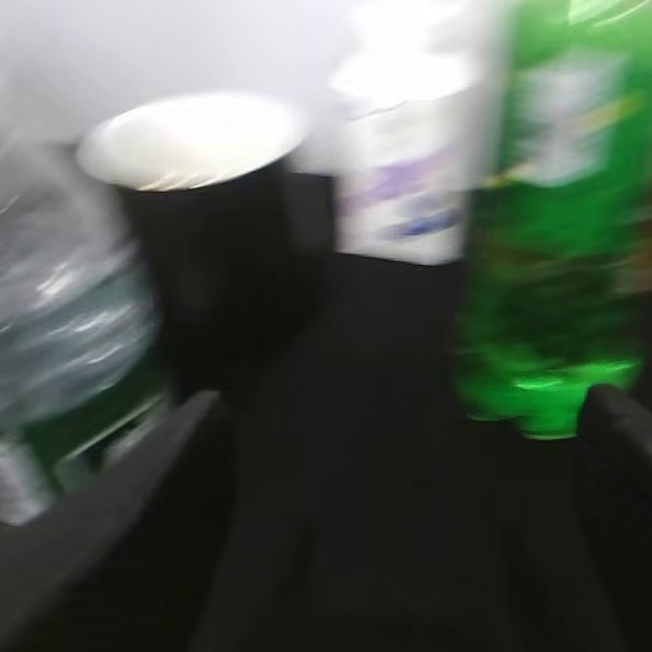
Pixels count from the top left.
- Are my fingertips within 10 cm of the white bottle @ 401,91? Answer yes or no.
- no
